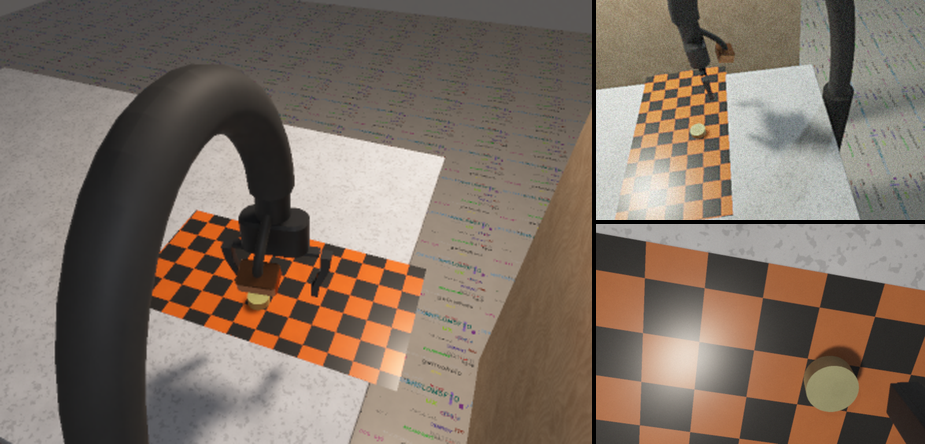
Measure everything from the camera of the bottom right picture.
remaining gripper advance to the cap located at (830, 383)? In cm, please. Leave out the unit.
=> 9.9
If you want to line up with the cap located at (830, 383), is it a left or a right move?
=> right
